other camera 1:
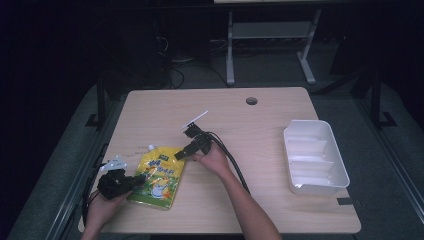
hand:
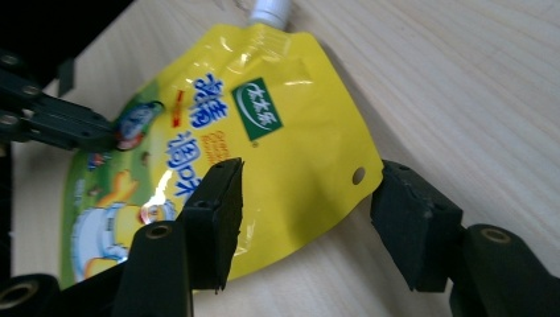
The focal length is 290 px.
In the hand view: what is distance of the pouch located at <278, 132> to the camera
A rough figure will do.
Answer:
~134 millimeters
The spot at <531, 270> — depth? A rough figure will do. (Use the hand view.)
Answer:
~55 millimeters
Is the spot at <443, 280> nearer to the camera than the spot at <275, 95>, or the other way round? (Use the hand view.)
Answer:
the spot at <443, 280>
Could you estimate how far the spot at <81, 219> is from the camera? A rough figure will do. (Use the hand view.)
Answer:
~174 millimeters
